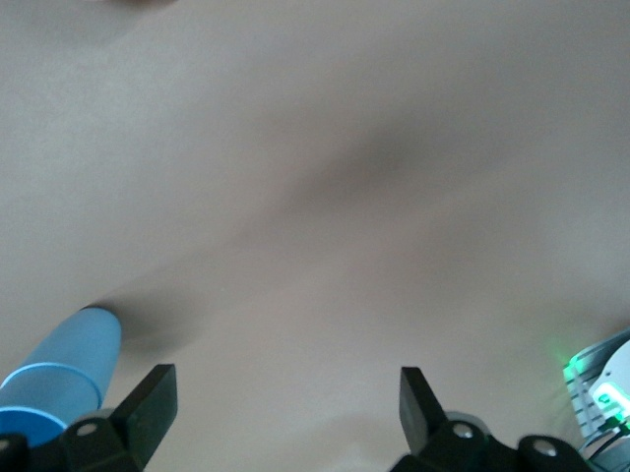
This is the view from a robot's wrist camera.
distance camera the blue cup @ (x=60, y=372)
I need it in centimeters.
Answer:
31.5 centimeters
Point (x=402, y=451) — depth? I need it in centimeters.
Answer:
59.3 centimeters
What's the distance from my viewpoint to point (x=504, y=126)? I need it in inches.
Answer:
16.3 inches
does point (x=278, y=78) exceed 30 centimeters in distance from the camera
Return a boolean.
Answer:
true
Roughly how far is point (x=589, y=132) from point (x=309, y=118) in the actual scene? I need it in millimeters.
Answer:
325 millimeters
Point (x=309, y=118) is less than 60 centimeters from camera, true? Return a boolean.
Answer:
true
